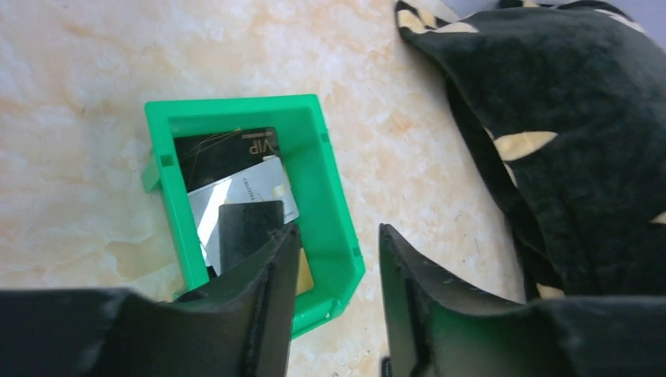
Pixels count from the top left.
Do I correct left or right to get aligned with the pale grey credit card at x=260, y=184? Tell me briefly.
Left, no doubt.
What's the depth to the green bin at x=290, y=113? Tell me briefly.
I'd estimate 25.2cm.
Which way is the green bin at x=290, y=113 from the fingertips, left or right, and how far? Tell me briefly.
Best guess: 3.6cm to the left.
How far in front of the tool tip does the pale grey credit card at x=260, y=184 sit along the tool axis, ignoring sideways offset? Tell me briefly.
Close to 9.2cm.
